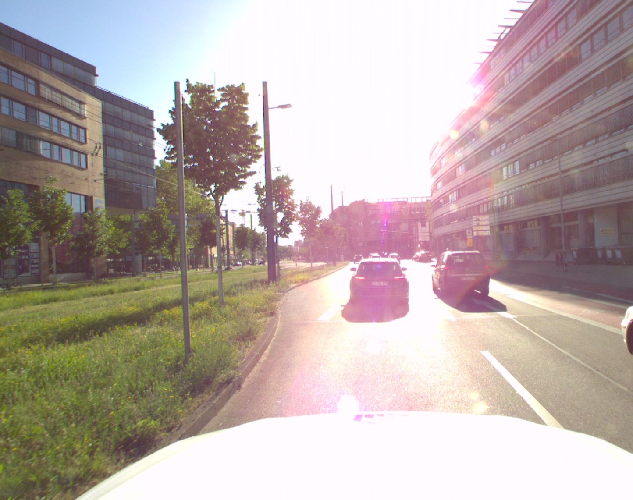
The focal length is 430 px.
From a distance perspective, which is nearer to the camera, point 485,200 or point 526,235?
point 526,235

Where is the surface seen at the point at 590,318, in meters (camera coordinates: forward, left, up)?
(8.64, -6.12, -1.51)

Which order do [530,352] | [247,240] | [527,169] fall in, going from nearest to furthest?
[530,352] → [527,169] → [247,240]

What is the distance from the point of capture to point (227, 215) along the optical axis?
54.4 m

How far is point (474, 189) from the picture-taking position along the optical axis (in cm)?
5360

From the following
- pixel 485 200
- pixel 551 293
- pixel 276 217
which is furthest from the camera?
pixel 485 200

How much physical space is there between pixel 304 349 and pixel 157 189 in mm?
78313

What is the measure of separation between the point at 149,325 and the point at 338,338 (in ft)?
17.9

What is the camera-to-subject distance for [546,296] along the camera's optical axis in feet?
43.6

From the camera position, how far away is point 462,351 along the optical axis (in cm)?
632

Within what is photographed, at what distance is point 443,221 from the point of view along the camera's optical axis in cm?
7053

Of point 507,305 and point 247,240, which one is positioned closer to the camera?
point 507,305

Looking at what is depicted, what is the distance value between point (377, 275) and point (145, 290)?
20277 millimetres

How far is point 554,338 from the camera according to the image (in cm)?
685

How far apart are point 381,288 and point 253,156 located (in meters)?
4.95

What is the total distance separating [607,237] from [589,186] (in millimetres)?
4483

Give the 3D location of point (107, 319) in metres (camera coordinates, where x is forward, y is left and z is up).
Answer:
(12.01, 5.27, -1.79)

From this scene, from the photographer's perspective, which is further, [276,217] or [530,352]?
[276,217]

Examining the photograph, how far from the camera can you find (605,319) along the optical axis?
27.8 ft

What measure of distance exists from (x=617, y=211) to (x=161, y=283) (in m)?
35.1

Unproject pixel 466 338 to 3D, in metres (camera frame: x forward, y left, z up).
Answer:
(7.43, -2.77, -1.59)

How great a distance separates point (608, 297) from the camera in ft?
40.3

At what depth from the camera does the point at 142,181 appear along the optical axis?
72.1m
